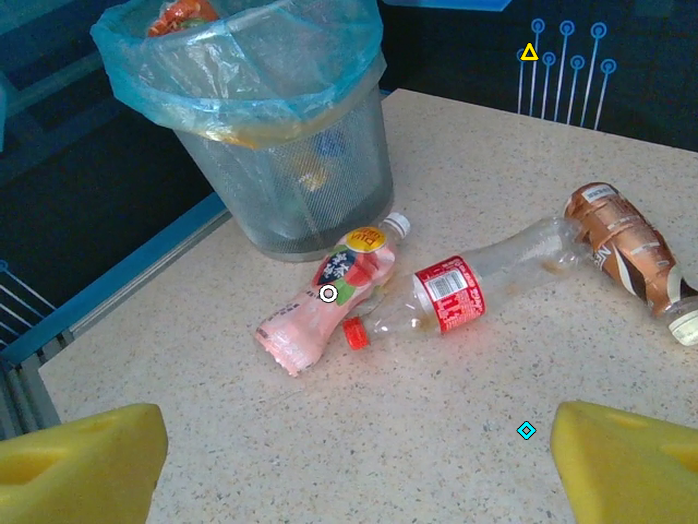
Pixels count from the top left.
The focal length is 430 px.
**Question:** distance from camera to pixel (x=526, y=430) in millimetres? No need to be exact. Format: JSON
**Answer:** {"estimate_mm": 344}

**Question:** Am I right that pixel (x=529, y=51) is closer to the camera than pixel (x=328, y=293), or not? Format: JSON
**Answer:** {"estimate": false}

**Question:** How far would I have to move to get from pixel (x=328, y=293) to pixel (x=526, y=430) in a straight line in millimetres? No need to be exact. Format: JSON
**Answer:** {"estimate_mm": 208}

